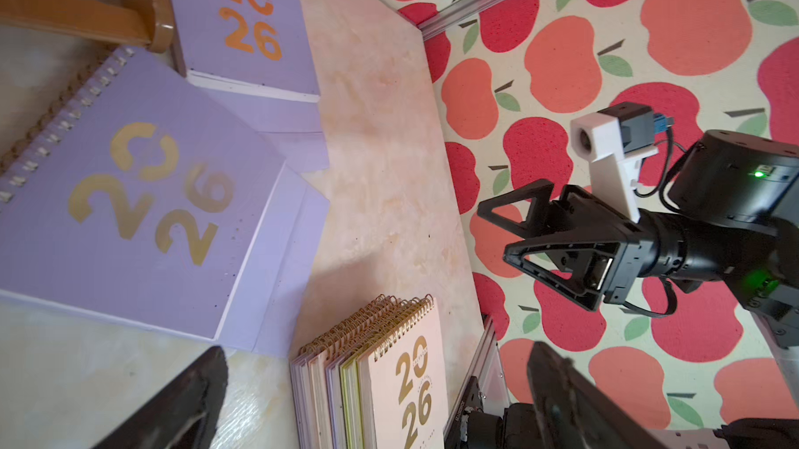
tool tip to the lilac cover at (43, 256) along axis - 6.2 cm
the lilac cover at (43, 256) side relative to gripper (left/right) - Left
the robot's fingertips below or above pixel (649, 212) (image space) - Below
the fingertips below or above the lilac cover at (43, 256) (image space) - Below
